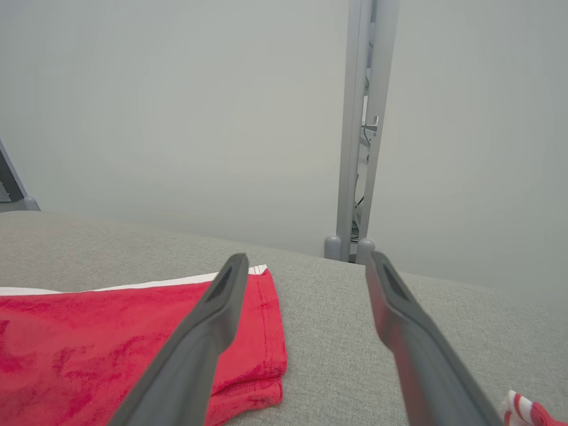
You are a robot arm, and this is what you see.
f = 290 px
Depth to point (540, 71), please.
401 millimetres

How far into the scene is point (102, 344), counting from the camera?
248 millimetres

Of point (248, 335) and point (457, 249), which one is farther from the camera?
point (457, 249)

Which of these is closer to the viewer: point (332, 181) or point (75, 102)?
point (332, 181)

What's the length of the vector from point (332, 181) to point (248, 335)?
408 millimetres

If I drew a straight line from point (410, 190) to point (540, 71), how long would it be?
269 millimetres

Measure the straight-line distance from point (75, 102) to point (457, 249).
936 millimetres

